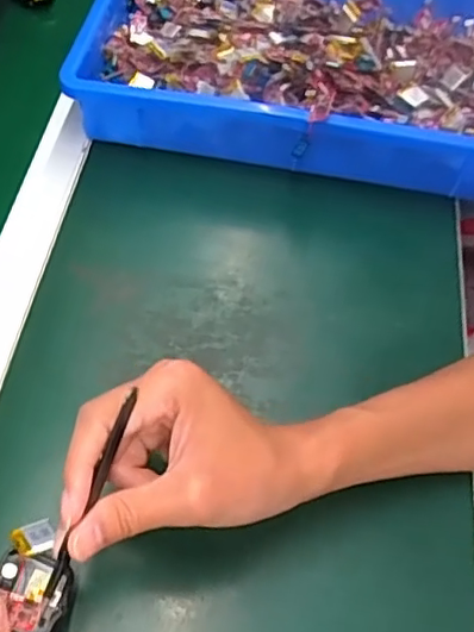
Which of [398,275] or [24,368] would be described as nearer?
[24,368]

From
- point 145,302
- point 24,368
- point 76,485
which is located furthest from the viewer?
point 145,302

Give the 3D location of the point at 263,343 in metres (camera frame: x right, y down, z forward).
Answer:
(0.016, 0.019, 0.471)

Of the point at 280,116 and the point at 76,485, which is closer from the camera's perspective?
the point at 76,485

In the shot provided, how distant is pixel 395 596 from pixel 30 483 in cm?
22.4

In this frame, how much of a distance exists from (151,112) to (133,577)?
13.29 inches

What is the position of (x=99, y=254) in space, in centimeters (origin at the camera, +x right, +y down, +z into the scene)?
(-10.5, -4.6, 51.2)

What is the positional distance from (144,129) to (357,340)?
0.23m

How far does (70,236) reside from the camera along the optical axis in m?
0.52

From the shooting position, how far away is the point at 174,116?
0.53m

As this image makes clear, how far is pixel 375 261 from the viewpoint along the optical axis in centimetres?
53.1

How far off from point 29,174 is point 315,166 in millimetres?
255

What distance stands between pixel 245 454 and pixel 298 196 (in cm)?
28.5

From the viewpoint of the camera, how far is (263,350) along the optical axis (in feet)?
1.53

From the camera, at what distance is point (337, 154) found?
1.754 ft

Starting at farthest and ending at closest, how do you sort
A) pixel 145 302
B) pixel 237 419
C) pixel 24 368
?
pixel 145 302 > pixel 24 368 > pixel 237 419

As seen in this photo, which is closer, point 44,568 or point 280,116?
point 44,568

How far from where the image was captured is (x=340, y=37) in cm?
56.8

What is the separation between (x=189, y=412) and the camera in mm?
326

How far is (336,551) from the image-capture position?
0.40 meters

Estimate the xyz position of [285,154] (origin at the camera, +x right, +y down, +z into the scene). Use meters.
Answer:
(0.035, -0.126, 0.548)

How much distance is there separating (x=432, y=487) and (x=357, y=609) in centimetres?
8.5

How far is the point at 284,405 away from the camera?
0.45 m
